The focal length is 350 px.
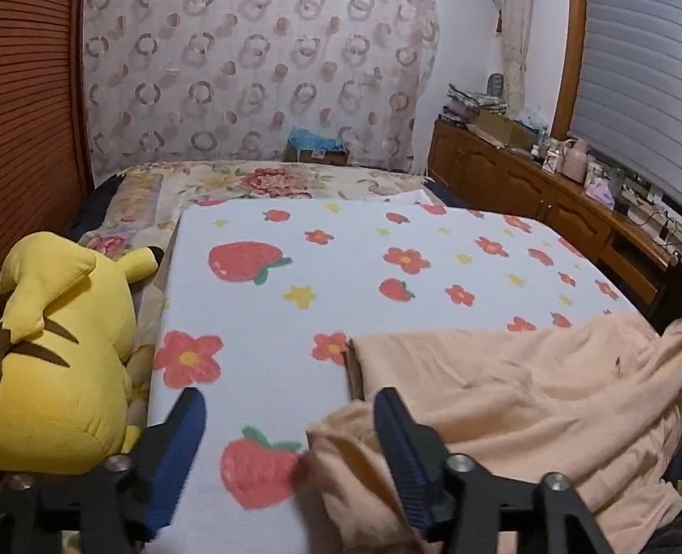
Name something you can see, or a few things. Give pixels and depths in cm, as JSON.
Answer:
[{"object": "peach-coloured garment", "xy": [513, 399], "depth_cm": 19.2}, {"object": "yellow plush toy", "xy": [55, 349], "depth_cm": 29.3}]

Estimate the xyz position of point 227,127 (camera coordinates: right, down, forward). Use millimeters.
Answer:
(-644, -918, 1896)

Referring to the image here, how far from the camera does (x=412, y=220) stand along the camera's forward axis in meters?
0.481

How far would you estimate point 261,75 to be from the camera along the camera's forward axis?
5.865 ft

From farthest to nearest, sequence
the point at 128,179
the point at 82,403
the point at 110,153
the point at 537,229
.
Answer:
1. the point at 110,153
2. the point at 128,179
3. the point at 537,229
4. the point at 82,403

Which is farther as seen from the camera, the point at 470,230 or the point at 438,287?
the point at 470,230

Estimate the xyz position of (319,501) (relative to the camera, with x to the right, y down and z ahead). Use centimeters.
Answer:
(-0.7, 11.5, 15.4)

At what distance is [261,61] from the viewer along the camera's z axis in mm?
1740

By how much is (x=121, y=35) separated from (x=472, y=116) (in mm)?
2141

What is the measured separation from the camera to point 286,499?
5.95 inches

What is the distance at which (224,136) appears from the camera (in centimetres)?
192.3

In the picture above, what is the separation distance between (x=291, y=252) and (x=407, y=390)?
0.196 m

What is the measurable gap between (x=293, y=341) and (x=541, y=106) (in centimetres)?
236.5

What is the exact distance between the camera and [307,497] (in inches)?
6.08

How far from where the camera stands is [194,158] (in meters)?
1.931

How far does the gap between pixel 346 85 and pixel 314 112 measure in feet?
0.887

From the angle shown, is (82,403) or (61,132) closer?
(82,403)

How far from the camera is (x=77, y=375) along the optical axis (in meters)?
0.296
